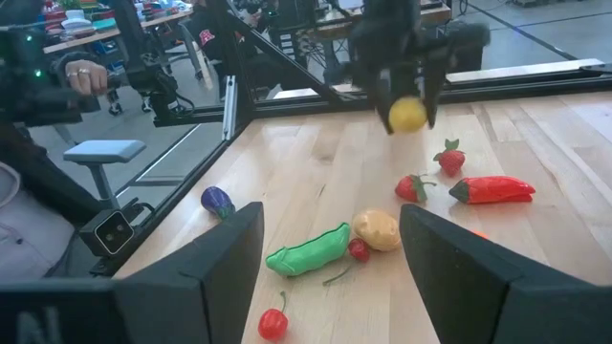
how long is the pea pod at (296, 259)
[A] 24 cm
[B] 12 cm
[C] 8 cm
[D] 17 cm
[C] 8 cm
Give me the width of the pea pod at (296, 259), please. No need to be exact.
3 cm.
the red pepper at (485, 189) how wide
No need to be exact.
3 cm.
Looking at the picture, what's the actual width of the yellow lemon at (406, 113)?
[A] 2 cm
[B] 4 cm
[B] 4 cm
